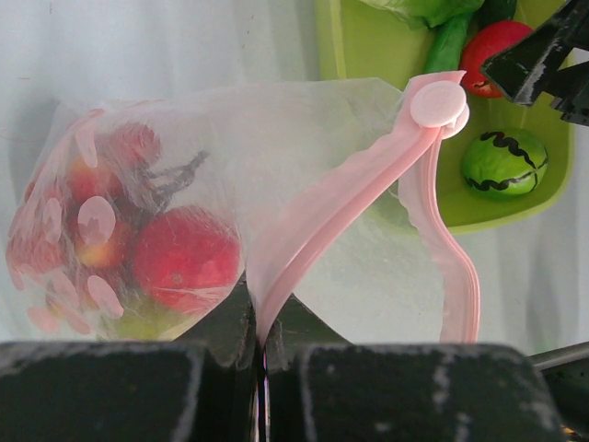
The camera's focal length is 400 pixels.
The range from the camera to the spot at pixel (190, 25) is 36.5 cm.
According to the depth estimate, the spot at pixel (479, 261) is 51.2 cm from the camera.
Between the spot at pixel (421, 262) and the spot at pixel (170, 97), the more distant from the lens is the spot at pixel (421, 262).
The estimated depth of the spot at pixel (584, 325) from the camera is 59.3 cm.
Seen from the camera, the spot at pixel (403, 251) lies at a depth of 46.9 cm.
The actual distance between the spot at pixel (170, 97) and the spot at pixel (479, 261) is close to 41.3 cm.
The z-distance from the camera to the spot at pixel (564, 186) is 44.6 cm.
